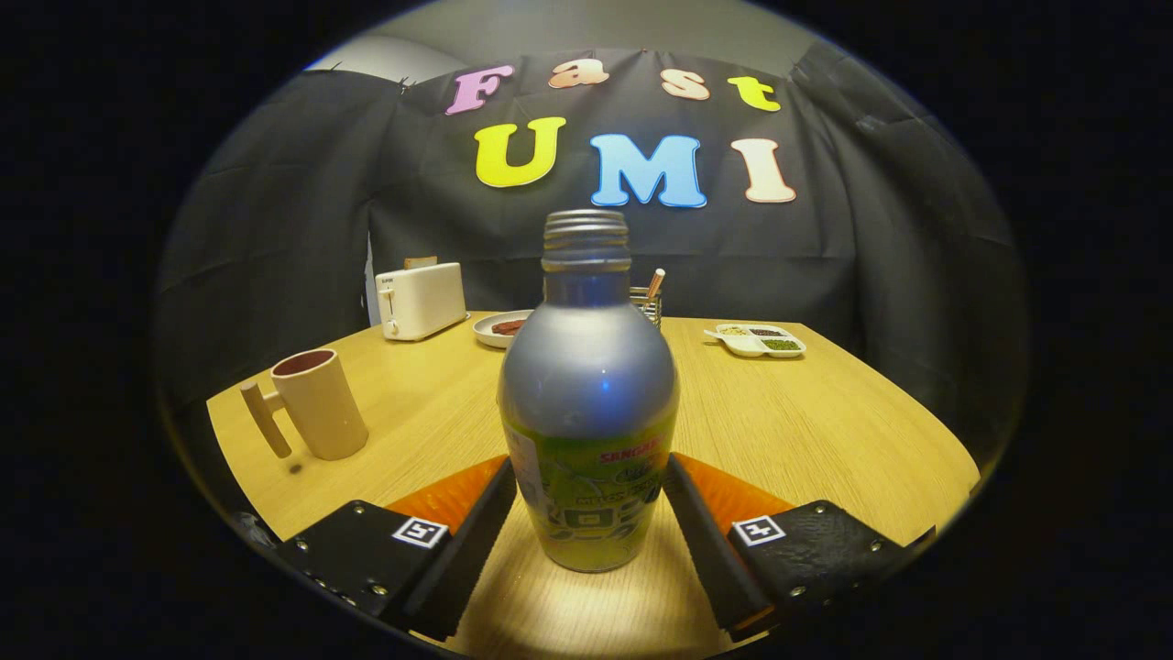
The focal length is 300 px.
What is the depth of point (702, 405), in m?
0.301
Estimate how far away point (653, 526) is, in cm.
15.1
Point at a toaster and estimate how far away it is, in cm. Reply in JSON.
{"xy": [422, 291], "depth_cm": 54.5}
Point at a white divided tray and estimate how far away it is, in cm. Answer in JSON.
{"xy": [743, 345], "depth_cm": 45.5}
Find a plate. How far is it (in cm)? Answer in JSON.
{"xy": [495, 340], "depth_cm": 48.5}
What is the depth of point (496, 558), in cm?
12.3
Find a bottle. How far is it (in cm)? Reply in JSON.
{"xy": [588, 388], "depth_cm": 8.4}
